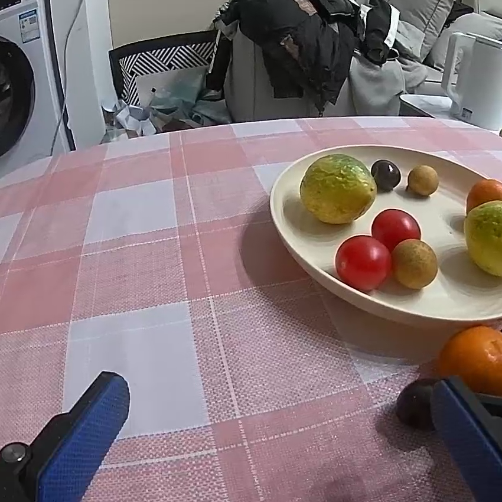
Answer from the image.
is the green-yellow fruit at (336, 189) left or right of the small dark purple fruit at (412, 407) in this picture?
Answer:
left
Which way, left or right, should the green-yellow fruit at (336, 189) be dragged across the image to reach the cream plate at (461, 296)?
Answer:
right
Is the width of the green-yellow fruit at (336, 189) greater than 22 millimetres?
Answer:
yes
If you start at the small dark purple fruit at (412, 407) and move toward the green-yellow fruit at (336, 189) in the picture, do you go down or up?
Answer:
up
In the wrist camera image, which vertical direction is the green-yellow fruit at (336, 189) from the cream plate at (461, 296)? Reply with down or up.
Answer:
up
